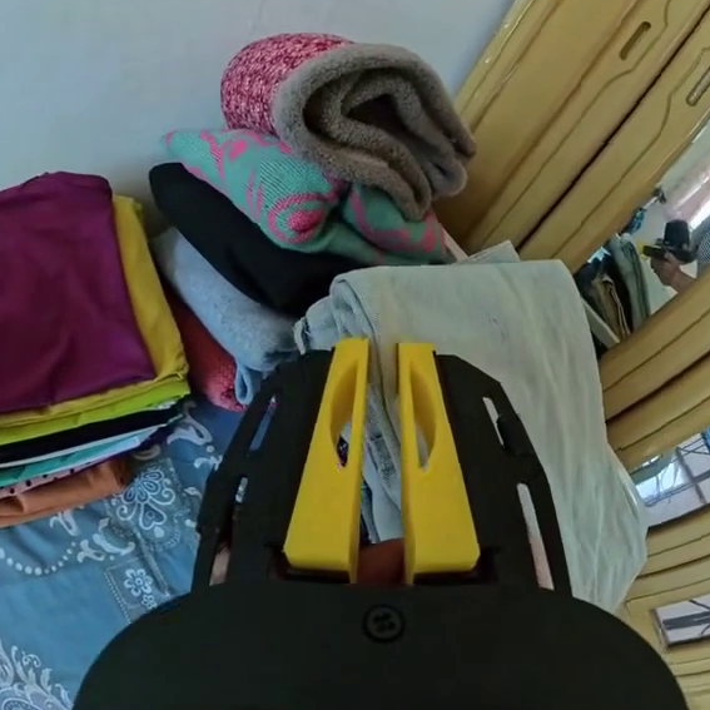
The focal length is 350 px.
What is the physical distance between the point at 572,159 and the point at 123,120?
1.137 meters

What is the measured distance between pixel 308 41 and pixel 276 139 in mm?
203

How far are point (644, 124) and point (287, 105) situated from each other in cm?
88.1

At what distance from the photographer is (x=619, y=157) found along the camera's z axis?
0.666m

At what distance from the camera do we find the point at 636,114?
56.9cm

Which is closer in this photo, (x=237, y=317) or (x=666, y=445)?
(x=237, y=317)

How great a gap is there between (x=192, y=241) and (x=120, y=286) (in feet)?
0.525

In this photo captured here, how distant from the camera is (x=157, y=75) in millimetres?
537

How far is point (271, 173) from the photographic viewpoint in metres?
0.448

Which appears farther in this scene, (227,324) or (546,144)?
(546,144)

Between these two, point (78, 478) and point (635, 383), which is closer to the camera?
point (78, 478)

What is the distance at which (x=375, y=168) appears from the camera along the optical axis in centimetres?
40.3

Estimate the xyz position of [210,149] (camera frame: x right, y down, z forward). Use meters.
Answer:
(-0.264, -0.363, 0.541)

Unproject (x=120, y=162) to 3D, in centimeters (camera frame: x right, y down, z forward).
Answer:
(-53.9, -42.8, 63.0)

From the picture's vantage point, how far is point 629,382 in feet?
2.650

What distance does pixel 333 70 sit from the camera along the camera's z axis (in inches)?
11.98

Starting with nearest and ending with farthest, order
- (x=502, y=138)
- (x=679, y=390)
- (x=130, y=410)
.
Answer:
1. (x=130, y=410)
2. (x=679, y=390)
3. (x=502, y=138)

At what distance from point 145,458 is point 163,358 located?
24.4 cm

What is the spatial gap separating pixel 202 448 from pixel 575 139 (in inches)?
47.79

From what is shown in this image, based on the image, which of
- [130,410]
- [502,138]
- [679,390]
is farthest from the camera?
[502,138]

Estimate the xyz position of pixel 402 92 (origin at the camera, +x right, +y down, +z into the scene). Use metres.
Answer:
(0.053, -0.328, 0.365)

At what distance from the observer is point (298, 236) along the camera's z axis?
0.470m

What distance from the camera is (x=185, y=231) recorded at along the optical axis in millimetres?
623
